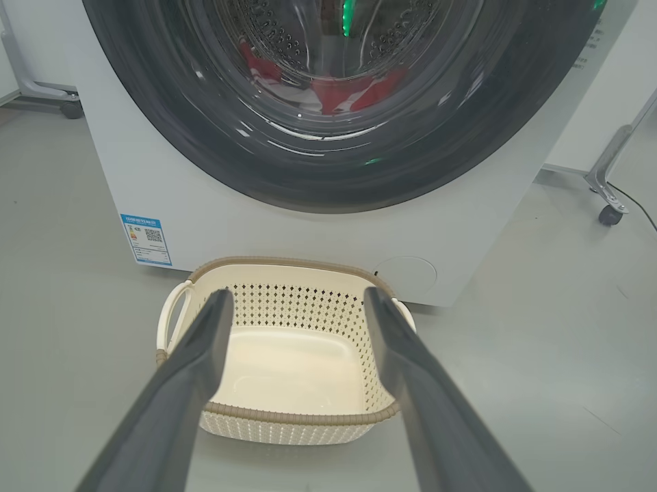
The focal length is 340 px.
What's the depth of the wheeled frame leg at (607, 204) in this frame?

The wheeled frame leg at (607, 204) has a depth from the camera of 94.0 centimeters.

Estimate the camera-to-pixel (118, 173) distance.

The camera is separated from pixel (118, 173) by 42.0 centimeters.

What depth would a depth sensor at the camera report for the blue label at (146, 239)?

The distance between the lens and the blue label at (146, 239) is 49.8 centimeters.

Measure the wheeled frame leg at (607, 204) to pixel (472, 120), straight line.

The distance from the wheeled frame leg at (607, 204) to pixel (472, 120) is 85.0 centimeters.

